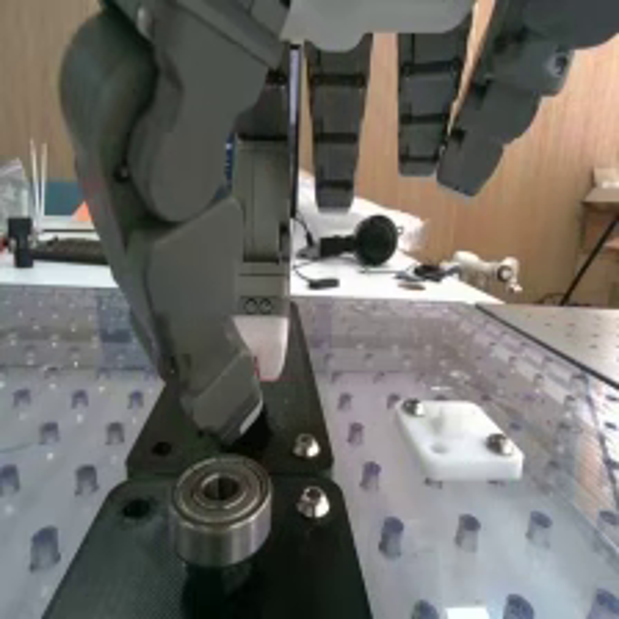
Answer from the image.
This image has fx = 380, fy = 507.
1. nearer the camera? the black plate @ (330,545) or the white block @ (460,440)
The black plate is closer to the camera.
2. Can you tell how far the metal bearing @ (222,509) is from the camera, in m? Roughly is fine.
It's 0.08 meters away.
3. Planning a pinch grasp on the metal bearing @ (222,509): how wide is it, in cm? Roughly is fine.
Just about 2 centimeters.
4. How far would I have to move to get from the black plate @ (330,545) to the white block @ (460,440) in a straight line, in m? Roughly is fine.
They're about 0.07 meters apart.
